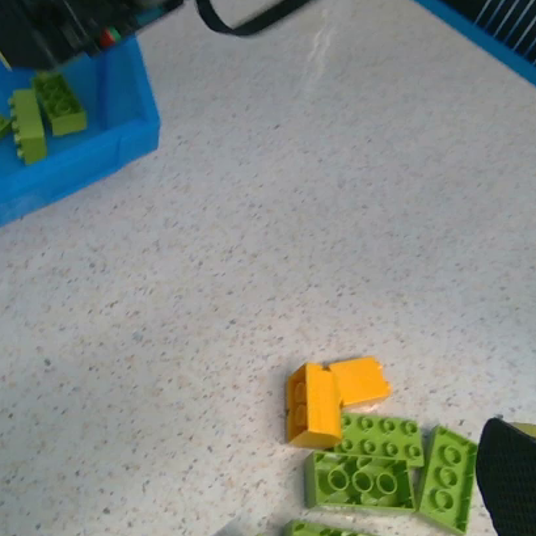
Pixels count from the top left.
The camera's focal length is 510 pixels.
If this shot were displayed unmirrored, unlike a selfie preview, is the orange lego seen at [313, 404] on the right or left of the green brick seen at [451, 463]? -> left
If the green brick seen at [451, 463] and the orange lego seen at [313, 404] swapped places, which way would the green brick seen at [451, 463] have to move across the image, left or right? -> left
